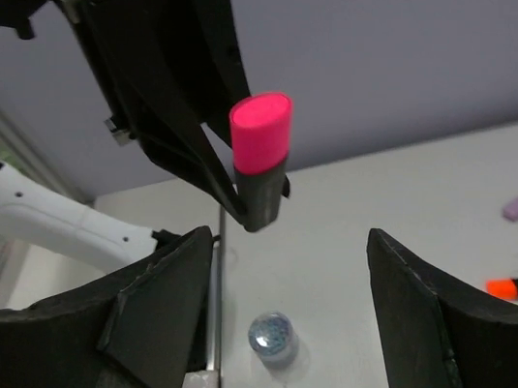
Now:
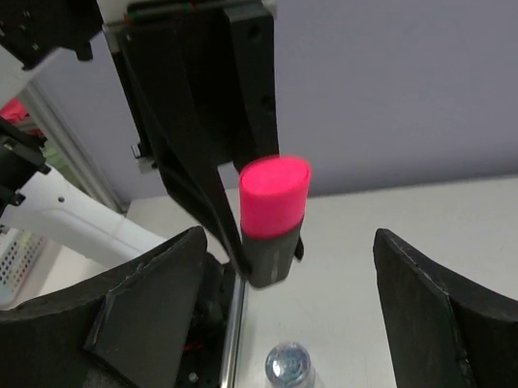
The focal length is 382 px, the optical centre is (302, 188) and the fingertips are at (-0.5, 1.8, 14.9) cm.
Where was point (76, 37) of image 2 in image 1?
[17, 13]
